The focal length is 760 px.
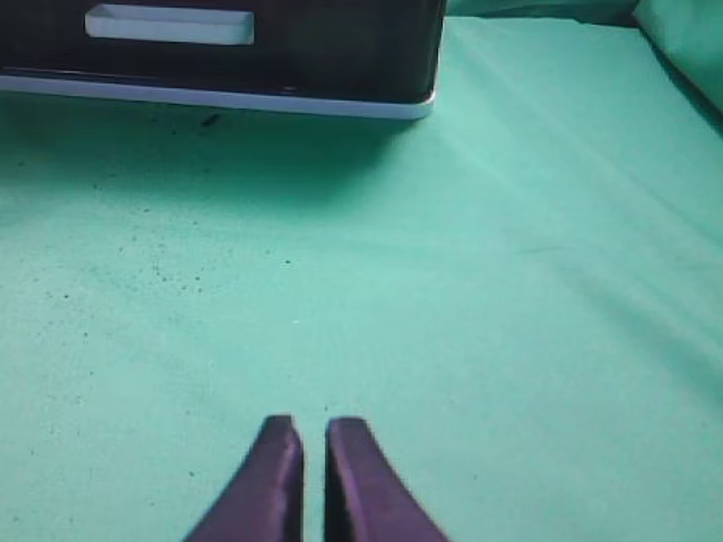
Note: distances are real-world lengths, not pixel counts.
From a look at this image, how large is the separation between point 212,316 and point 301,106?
0.20 metres

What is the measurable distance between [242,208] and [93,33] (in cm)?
14.9

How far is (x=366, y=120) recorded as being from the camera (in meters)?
0.49

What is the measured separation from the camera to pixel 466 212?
41.5cm

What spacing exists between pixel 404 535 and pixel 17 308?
298mm

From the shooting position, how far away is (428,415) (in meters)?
0.30

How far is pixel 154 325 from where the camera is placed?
33.2 centimetres

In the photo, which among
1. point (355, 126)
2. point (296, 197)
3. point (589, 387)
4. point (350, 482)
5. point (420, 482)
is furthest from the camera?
point (355, 126)

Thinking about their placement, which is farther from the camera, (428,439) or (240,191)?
(240,191)

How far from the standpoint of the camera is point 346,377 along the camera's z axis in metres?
0.32

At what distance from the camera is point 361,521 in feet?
0.28

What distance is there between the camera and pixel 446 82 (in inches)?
21.31

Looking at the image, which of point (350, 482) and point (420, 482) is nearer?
point (350, 482)

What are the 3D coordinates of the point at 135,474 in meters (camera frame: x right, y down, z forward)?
(-0.081, 0.073, 0.273)

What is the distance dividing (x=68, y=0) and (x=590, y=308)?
0.36 m

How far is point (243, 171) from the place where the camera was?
1.428 feet

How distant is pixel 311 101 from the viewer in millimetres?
487

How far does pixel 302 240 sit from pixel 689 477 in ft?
0.66

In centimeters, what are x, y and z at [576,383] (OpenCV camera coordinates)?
(8.8, 4.6, 32.3)

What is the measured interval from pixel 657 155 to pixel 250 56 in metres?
0.26

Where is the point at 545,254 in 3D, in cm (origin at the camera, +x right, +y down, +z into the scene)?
(9.3, -0.8, 39.1)

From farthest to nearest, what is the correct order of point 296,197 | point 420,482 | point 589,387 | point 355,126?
point 355,126 → point 296,197 → point 589,387 → point 420,482

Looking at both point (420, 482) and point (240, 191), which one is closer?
point (420, 482)
